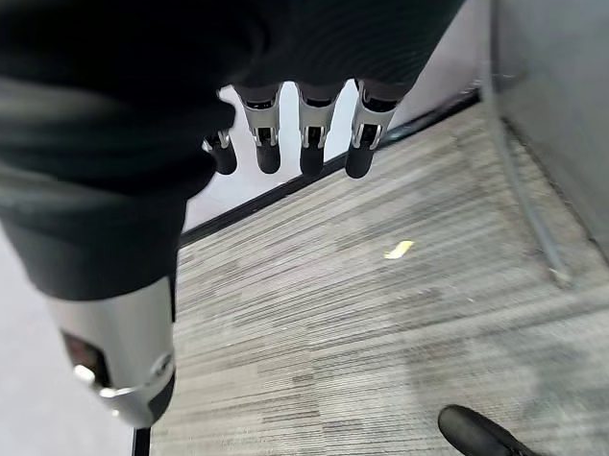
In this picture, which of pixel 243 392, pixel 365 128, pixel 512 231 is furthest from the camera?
pixel 243 392

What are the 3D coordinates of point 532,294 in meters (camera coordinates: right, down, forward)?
(0.386, 0.113, 0.529)

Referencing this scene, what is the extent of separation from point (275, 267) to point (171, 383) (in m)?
0.722

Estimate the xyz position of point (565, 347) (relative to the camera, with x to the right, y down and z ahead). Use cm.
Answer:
(41.0, 18.8, 48.6)

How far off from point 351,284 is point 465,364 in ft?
0.841

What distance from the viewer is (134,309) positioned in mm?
64

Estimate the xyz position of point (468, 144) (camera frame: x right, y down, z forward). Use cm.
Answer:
(34.5, -17.6, 66.9)

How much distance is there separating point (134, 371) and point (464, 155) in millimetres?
727

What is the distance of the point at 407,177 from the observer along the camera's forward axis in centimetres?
71.0

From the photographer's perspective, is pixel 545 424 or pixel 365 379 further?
pixel 365 379

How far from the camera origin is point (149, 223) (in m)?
0.059

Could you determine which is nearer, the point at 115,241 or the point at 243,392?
the point at 115,241

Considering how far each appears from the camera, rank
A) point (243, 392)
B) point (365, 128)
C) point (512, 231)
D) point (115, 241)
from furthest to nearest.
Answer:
1. point (243, 392)
2. point (512, 231)
3. point (365, 128)
4. point (115, 241)

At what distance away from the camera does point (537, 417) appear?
1.539 feet

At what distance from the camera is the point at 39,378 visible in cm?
63.8

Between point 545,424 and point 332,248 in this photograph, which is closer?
point 545,424

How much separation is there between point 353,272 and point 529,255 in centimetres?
32.2

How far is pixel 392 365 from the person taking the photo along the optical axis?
1.924 feet

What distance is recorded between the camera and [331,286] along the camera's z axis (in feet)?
2.313

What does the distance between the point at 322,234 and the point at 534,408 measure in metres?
0.506

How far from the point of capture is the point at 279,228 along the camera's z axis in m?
0.847

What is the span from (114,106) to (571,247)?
0.678m

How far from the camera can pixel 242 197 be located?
2.954 feet
